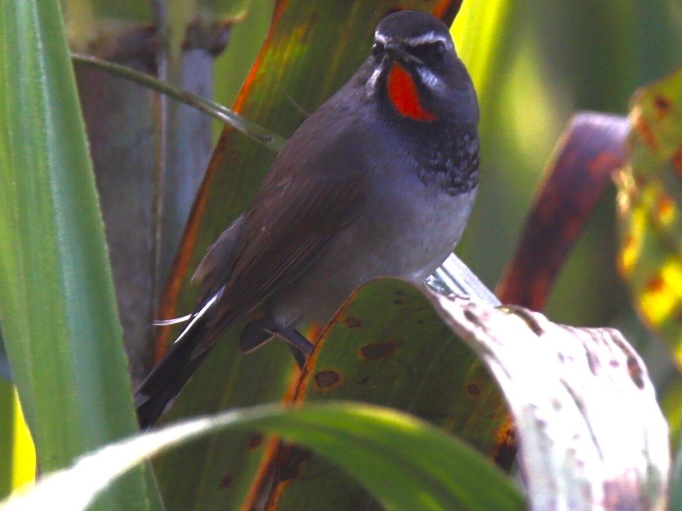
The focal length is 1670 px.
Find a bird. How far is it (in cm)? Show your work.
Position in the image: (341, 202)
Opposite edges: (141, 427), (464, 65)
Apparent span = sqrt((464 - 141)**2 + (427 - 65)**2) = 485 px
Physical span ~ 13.3 cm
Distance = focal length * physical span / apparent span = 1670 * 13.3 / 485 = 45.8 cm
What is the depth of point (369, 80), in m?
0.46
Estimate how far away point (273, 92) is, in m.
0.40
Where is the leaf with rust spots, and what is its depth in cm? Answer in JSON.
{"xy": [676, 188], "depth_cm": 56.6}
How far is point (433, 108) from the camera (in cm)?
47.7
